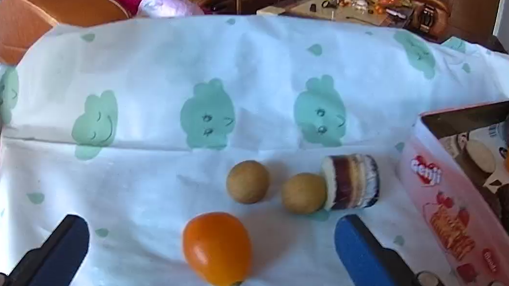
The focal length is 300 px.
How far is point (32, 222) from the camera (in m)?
0.164
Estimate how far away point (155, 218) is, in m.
0.176
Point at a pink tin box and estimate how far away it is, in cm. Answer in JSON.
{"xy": [422, 176], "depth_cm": 15.7}
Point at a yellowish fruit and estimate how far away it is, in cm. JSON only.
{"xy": [247, 182], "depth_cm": 17.2}
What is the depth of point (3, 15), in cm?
106.1
